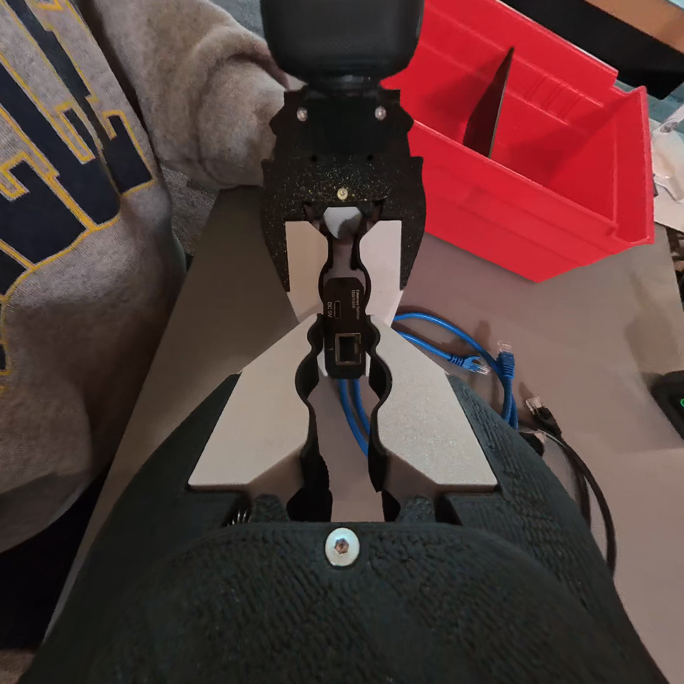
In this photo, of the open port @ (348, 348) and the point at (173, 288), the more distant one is the point at (173, 288).
